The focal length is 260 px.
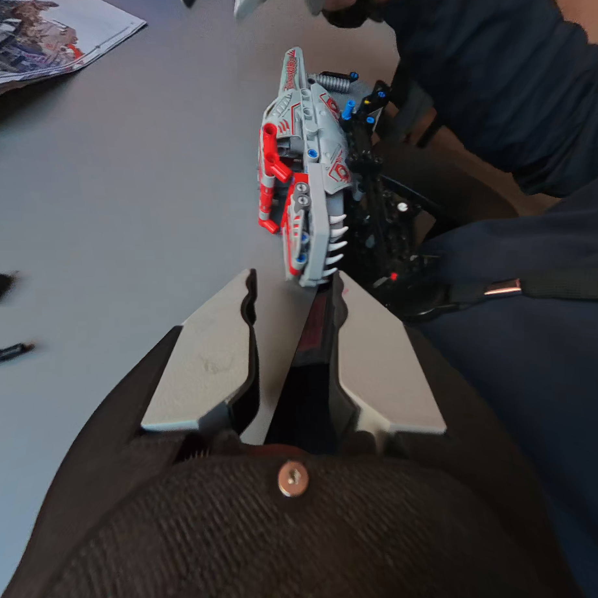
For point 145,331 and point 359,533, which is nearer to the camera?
point 359,533

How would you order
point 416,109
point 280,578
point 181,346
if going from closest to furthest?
point 280,578 → point 181,346 → point 416,109

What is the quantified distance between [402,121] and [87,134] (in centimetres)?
105.7

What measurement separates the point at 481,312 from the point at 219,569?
0.528ft

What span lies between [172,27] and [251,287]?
301 mm

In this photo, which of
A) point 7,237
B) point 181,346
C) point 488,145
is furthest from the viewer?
point 488,145

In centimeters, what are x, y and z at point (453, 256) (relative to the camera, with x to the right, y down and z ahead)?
(10.6, -3.0, 18.2)

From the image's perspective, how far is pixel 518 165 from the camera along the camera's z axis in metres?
0.274

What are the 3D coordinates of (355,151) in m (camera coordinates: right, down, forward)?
(0.032, -0.086, 0.151)

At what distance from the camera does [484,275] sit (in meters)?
0.161

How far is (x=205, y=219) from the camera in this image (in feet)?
0.580

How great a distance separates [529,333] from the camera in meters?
0.130

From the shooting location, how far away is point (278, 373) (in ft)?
0.499

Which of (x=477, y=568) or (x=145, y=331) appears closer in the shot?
(x=477, y=568)

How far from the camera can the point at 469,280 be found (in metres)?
0.163

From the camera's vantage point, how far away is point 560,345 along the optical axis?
12.1 centimetres

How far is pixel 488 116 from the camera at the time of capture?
0.245 m

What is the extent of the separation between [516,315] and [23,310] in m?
0.249

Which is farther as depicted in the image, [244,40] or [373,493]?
[244,40]

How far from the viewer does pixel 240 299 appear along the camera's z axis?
0.347 ft

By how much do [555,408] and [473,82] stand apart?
0.265m

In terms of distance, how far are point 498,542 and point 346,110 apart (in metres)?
0.193

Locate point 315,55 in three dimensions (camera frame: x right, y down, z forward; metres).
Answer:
(0.018, -0.285, 0.304)
